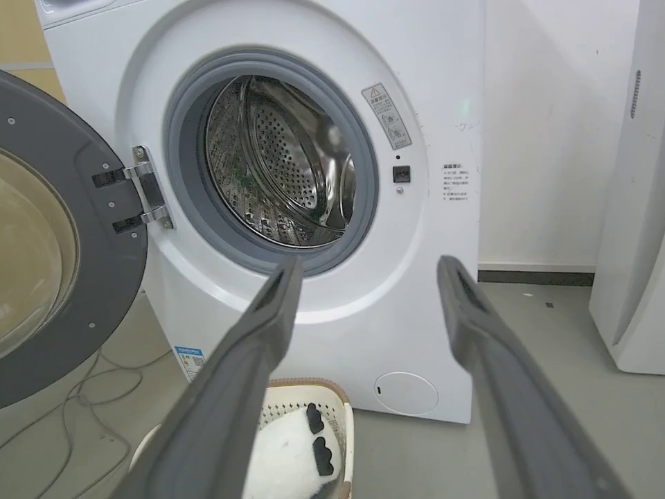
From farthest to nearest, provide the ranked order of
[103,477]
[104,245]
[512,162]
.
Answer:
[512,162] > [103,477] > [104,245]

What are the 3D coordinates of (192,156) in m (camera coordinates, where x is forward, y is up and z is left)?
(0.566, 0.151, 0.225)

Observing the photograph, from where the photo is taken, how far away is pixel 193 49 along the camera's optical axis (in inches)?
17.97

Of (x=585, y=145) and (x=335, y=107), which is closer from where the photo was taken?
(x=335, y=107)

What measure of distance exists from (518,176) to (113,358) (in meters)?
1.206

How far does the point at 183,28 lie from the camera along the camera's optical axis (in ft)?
1.470

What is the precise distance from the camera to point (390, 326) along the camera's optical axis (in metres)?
0.534

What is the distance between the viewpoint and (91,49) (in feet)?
1.604

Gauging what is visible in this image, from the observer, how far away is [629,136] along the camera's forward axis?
55.9cm

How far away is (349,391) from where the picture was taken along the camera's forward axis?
637 mm

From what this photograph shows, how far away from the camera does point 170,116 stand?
20.13 inches

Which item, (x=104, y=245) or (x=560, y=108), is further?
(x=560, y=108)

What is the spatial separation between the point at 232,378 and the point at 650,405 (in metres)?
0.827

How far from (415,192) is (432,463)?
1.526ft

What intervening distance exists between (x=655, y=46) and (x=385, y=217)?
1.622ft

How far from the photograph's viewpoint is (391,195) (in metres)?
0.454

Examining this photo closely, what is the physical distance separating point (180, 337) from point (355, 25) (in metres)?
0.650

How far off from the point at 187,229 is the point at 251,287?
147 millimetres

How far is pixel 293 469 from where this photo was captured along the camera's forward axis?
0.491 meters

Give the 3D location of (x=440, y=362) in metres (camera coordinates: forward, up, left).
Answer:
(0.537, -0.183, -0.174)

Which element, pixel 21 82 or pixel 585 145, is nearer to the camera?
pixel 21 82

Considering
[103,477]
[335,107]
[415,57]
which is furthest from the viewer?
[103,477]

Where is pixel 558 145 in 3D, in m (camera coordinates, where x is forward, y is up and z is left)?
(0.768, 0.252, -0.548)
